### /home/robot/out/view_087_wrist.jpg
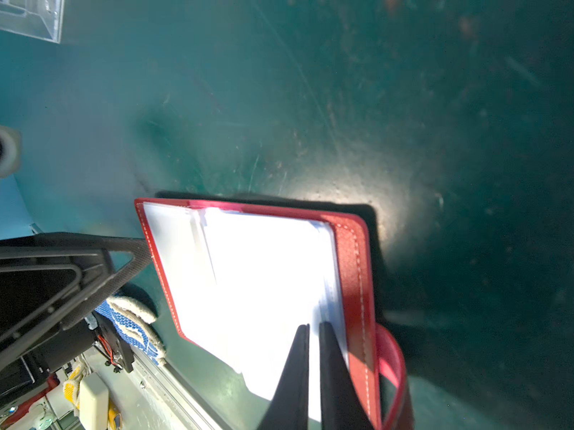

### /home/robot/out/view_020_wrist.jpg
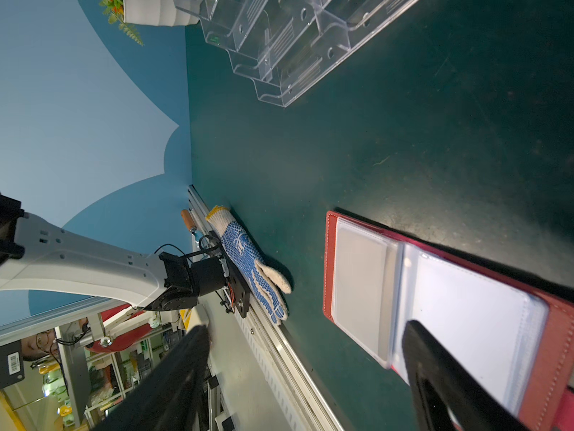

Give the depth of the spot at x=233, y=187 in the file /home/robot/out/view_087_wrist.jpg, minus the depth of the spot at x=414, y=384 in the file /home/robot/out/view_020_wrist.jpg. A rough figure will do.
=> 3 centimeters
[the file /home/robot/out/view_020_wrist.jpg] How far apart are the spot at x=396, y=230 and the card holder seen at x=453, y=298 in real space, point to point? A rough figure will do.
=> ~5 centimeters
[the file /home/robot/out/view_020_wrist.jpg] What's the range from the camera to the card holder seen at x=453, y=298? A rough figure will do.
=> ~14 centimeters
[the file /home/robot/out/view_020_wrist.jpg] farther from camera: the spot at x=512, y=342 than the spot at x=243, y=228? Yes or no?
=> No
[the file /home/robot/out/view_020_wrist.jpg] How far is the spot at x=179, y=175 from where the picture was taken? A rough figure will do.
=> ~66 centimeters
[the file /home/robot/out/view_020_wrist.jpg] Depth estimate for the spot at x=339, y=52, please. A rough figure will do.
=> ~18 centimeters
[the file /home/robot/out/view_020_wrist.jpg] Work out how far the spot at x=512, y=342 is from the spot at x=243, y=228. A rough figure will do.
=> ~34 centimeters
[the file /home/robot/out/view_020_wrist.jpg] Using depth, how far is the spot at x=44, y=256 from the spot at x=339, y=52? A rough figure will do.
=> ~35 centimeters
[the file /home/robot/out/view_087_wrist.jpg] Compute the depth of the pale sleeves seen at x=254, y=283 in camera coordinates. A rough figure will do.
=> ~11 centimeters
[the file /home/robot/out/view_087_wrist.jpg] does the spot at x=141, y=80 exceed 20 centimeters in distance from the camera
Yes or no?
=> No
